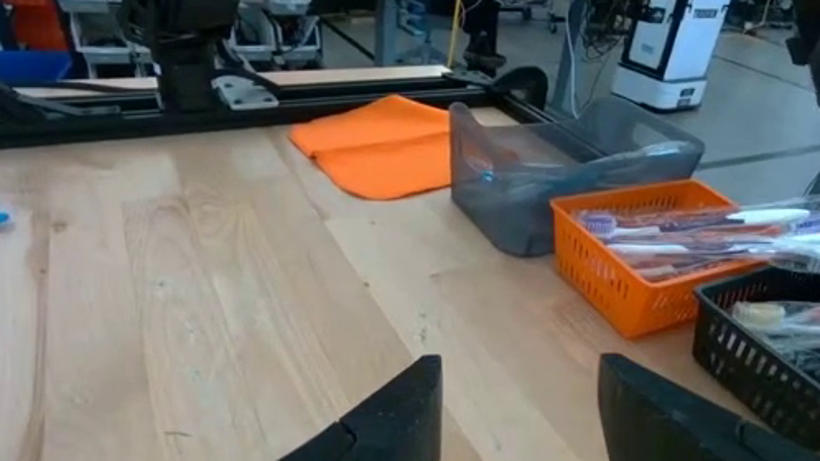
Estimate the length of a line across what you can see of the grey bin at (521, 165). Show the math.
Actual size ≈ 20.7 cm
Opposite edges: (451, 182), (693, 171)
Size in pixels = √((693 - 451)² + (182 - 171)²) = 242 px
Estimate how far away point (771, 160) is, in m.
3.062
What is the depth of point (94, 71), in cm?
182.6
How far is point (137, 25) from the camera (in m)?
0.488
